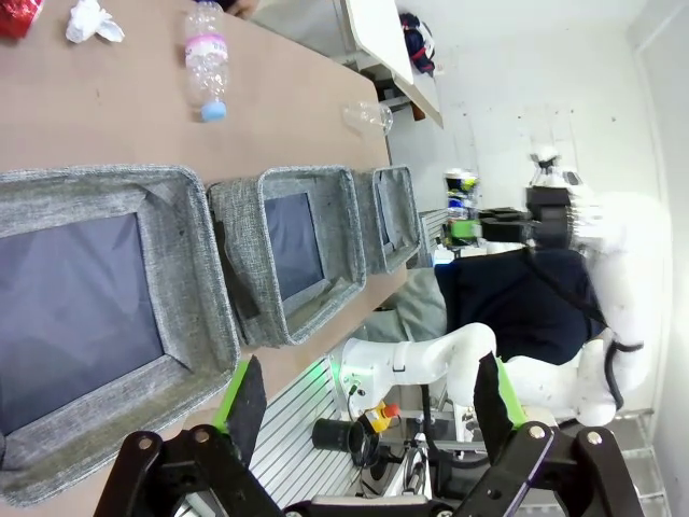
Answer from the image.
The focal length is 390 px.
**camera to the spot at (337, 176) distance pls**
about 67 cm

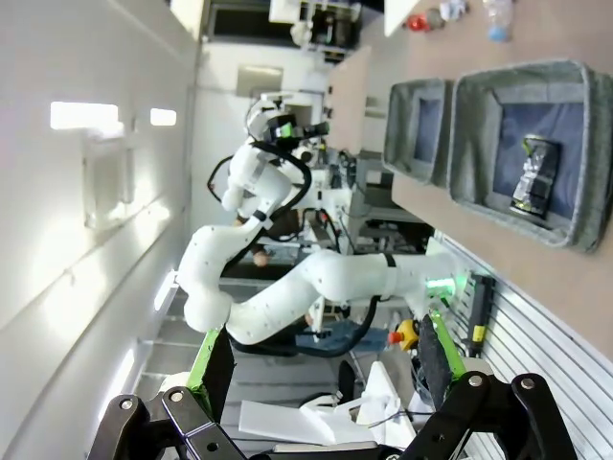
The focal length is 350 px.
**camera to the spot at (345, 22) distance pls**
about 411 cm

